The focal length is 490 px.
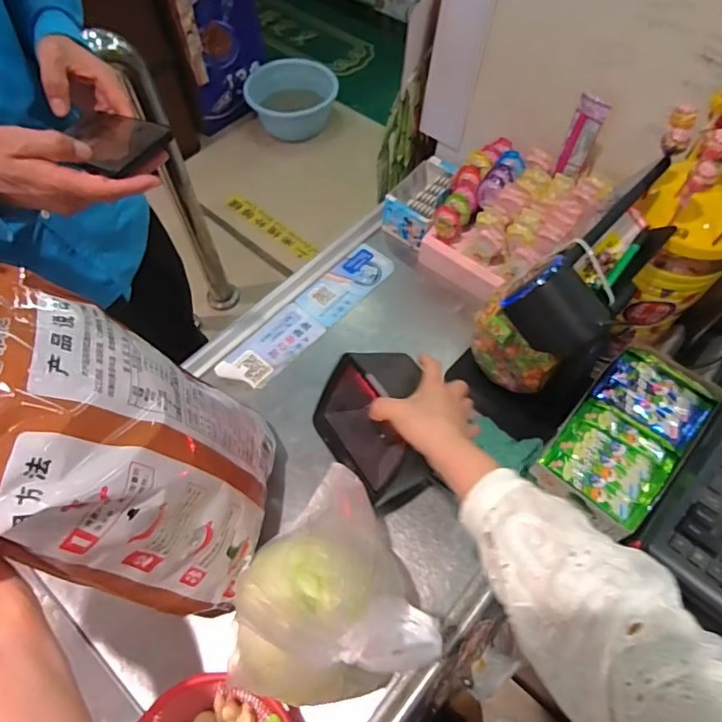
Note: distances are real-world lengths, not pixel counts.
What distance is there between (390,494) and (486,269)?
388 mm

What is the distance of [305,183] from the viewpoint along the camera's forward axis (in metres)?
2.30

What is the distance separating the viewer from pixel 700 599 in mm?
456

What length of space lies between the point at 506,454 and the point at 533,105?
1.634 ft

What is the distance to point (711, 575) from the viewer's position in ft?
1.47

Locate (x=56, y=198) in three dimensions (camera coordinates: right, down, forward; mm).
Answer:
(-282, -148, 467)

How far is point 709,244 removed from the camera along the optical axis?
1.779ft

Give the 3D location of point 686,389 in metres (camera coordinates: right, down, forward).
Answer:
(0.401, 0.037, 0.599)

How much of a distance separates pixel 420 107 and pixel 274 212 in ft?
5.08

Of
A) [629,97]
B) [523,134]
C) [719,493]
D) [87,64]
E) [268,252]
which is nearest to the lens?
[719,493]

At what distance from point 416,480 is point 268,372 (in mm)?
277

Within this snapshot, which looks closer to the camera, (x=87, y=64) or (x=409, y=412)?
(x=409, y=412)

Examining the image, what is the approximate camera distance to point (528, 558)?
0.34 metres

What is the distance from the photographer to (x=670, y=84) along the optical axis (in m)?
0.60

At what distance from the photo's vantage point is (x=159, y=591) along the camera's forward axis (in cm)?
43.4

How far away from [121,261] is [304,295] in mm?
282

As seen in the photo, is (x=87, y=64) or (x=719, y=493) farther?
(x=87, y=64)

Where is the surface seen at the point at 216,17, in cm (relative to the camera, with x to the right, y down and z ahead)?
(-55.8, -130.8, 200.5)

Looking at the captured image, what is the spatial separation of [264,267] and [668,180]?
1.69 m

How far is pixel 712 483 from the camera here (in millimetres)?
489

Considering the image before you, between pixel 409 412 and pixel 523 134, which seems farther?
pixel 523 134

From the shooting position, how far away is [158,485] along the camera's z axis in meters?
0.38

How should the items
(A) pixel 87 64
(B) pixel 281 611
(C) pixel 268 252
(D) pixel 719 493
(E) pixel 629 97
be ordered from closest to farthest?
(B) pixel 281 611 < (D) pixel 719 493 < (A) pixel 87 64 < (E) pixel 629 97 < (C) pixel 268 252
